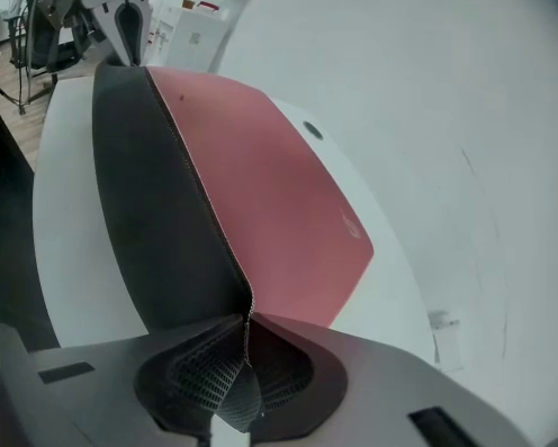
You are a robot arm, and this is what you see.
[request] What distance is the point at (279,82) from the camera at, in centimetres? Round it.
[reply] 60
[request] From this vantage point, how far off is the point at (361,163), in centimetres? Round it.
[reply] 56
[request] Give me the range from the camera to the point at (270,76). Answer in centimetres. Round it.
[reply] 60
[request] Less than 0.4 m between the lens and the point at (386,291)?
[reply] Yes.
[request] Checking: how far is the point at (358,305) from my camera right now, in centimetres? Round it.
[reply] 21
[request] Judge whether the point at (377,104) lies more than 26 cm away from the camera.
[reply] Yes.
